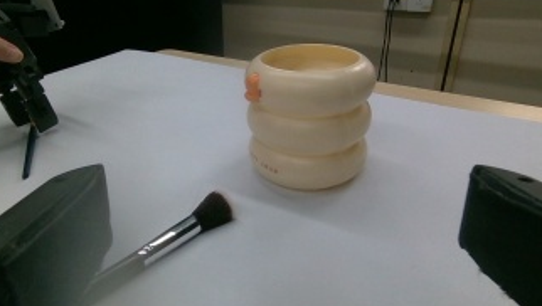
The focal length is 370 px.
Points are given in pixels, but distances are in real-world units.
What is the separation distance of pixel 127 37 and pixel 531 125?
1.390 m

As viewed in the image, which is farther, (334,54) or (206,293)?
(334,54)

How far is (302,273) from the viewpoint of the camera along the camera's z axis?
0.228 metres

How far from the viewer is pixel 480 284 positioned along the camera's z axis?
218mm

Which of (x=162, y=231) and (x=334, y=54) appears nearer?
(x=162, y=231)

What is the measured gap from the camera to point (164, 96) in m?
0.495

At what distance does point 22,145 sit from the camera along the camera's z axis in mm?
381

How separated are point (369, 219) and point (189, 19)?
4.671ft

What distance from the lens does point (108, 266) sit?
23.5 centimetres

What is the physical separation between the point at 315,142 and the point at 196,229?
10.7 cm

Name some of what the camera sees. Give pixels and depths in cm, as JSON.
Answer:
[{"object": "brush", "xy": [174, 237], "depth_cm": 24.3}, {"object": "stick", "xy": [27, 153], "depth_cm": 35.7}, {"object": "cup", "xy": [312, 115], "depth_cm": 26.3}]

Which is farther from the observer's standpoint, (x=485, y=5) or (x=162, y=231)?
(x=485, y=5)

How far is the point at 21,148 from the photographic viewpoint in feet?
1.226

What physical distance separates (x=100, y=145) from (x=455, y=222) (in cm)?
33.6

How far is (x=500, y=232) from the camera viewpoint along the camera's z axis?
0.080 m

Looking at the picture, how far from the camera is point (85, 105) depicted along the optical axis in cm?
47.8

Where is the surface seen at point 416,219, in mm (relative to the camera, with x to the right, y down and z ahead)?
(105, 48, 269)

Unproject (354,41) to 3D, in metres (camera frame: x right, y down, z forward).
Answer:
(0.351, -0.475, 1.569)
